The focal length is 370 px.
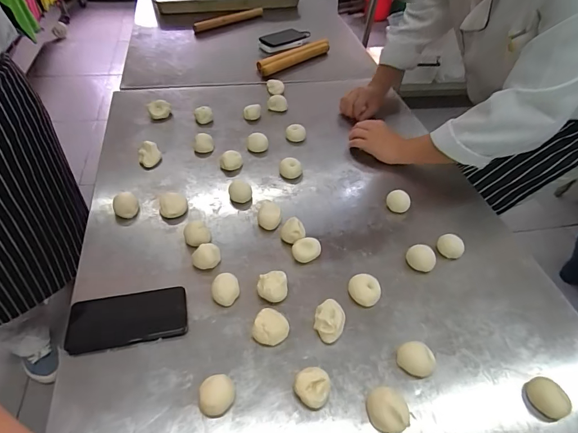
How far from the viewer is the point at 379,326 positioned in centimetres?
56.5

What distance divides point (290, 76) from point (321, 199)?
0.575 m

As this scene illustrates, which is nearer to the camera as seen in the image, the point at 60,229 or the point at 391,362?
the point at 391,362

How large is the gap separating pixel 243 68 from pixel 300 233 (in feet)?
2.184

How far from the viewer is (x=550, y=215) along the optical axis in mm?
1953

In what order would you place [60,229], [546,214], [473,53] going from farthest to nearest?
[546,214], [60,229], [473,53]

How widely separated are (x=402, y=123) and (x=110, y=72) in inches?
85.25

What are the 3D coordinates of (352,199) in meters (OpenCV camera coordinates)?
(0.129, -0.035, 0.755)

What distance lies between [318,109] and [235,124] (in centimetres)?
33.5

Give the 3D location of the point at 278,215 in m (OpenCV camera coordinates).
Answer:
(-0.021, -0.003, 0.675)

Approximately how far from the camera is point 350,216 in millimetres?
737

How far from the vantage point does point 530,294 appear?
628mm

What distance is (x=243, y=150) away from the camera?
84.0 cm

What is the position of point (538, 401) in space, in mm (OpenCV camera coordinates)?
(333, 248, 502)

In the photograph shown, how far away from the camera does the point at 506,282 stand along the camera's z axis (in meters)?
0.642

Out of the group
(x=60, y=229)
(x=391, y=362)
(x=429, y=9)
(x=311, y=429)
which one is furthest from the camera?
(x=60, y=229)

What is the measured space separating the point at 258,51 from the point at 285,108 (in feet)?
1.176

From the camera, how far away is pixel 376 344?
0.544 metres

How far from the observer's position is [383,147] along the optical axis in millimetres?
815

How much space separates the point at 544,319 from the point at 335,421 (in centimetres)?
38.3

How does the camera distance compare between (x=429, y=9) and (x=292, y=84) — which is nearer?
(x=429, y=9)

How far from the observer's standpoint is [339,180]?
0.779 meters

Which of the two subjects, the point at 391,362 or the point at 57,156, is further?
the point at 57,156
